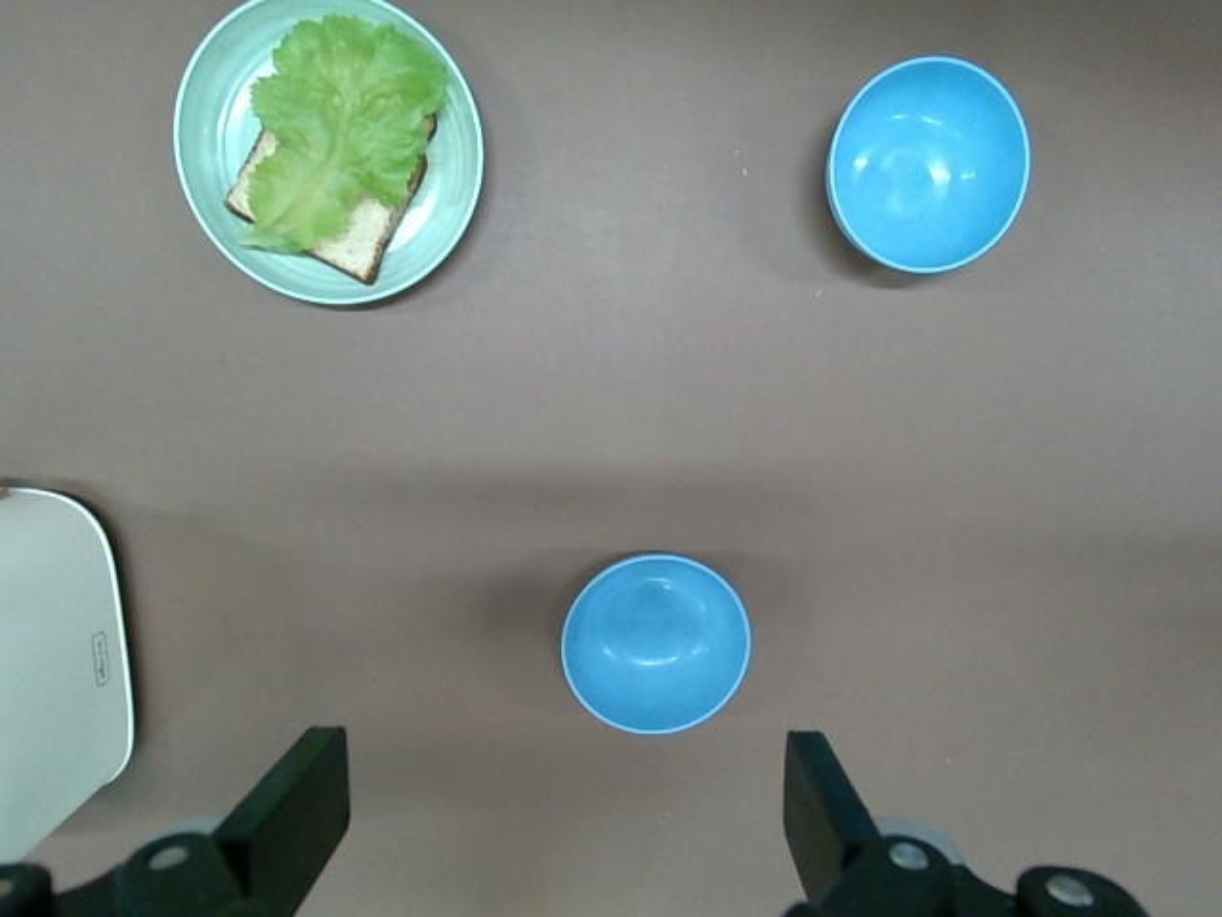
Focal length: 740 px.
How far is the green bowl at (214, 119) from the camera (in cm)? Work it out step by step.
Physical span ≈ 19.8 cm
Edges: (176, 153), (482, 153)
Apparent span = 482 - 176 = 306 px
Distance = focal length · physical span / apparent span = 740 · 19.8 / 306 = 47.9 cm
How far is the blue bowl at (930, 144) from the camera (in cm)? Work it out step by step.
Physical span ≈ 13.6 cm
Edges: (928, 58), (928, 272)
Apparent span = 272 - 58 = 214 px
Distance = focal length · physical span / apparent span = 740 · 13.6 / 214 = 47.0 cm
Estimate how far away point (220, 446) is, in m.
0.53
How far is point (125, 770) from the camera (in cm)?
57.3
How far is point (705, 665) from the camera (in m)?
0.55
